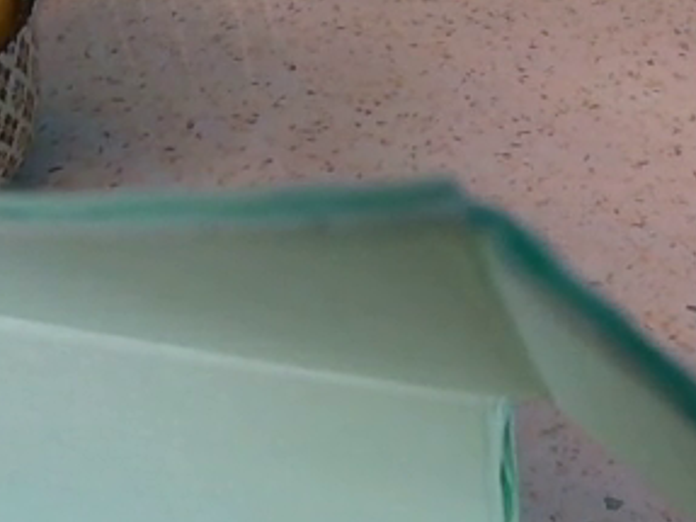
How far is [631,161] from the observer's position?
306 millimetres

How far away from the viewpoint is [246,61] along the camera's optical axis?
372mm

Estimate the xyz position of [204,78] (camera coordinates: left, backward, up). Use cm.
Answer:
(5.0, -36.7, 6.4)

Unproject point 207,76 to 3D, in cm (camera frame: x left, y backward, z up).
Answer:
(4.9, -36.7, 6.5)

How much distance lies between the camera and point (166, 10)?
40.5cm

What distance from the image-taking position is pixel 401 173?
12.30 inches

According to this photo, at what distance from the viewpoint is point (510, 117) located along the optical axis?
32.9 cm

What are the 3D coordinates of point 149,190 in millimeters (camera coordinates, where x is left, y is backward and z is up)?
(62, -322, 21)

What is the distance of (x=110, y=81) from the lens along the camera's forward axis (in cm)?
37.1

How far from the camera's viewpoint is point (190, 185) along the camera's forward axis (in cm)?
32.1

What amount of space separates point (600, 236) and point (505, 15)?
0.432 ft

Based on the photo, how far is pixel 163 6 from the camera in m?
0.408

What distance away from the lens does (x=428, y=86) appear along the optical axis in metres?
0.349
